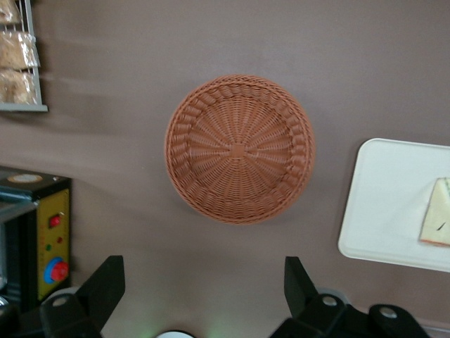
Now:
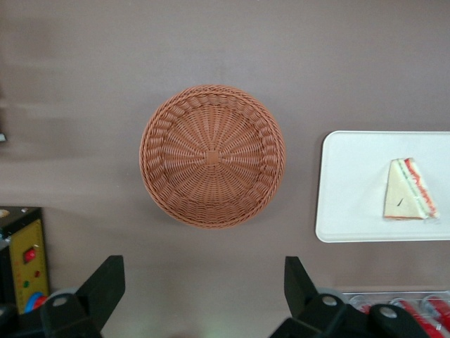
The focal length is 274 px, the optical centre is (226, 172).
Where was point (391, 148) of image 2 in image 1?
[439, 164]
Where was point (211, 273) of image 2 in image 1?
[222, 268]
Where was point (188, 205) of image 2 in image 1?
[208, 196]
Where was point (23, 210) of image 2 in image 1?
[54, 179]
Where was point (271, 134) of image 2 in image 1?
[301, 133]
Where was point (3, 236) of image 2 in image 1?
[32, 199]
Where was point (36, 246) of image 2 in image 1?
[61, 213]
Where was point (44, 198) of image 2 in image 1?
[75, 170]
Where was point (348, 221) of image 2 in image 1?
[377, 238]
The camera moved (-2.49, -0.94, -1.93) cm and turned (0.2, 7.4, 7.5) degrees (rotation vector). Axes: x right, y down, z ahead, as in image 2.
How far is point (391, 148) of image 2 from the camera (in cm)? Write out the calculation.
Match in image 1: (439, 164)
Lens distortion: small
With the camera's turn undone = (439, 164) rotated by (-0.2, -7.4, -7.5) degrees = (385, 142)
Parallax in x = 385 − 391 = -6 px, too small to triangulate
Depth ≈ 61.8 cm
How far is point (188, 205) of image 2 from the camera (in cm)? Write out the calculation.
Match in image 1: (208, 196)
Lens distortion: small
With the camera's turn undone = (208, 196) rotated by (-0.2, -7.4, -7.5) degrees = (175, 202)
Parallax in x = 175 − 188 = -13 px
Pixels from centre = 175 − 226 = -51 px
Depth = (focal length × move right − pixels from centre × move ahead) ÷ parallax = (274 × (-2.49) − (-51) × (-1.93)) ÷ (-13) = (-682.26 − 98.43) ÷ (-13) = -780.69 ÷ (-13) = 60.1 cm
